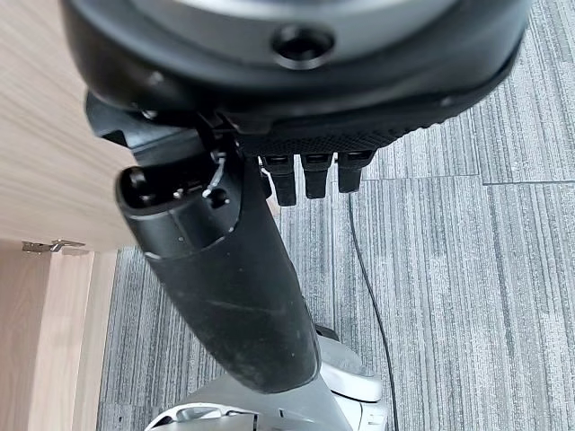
Compared with point 94,64, is point 220,269 closer to the camera?
[a] Yes
[b] No

b

Give the depth of point 250,24 relative to the camera.
[a] 1.8cm
[b] 8.6cm
[c] 3.9cm
[d] 0.8cm

c

Tell me if point 301,398 is nearer to the camera than 30cm.
[a] Yes
[b] No

a

Point 58,74 and point 161,241: which is further from the camera?
[a] point 58,74
[b] point 161,241

a

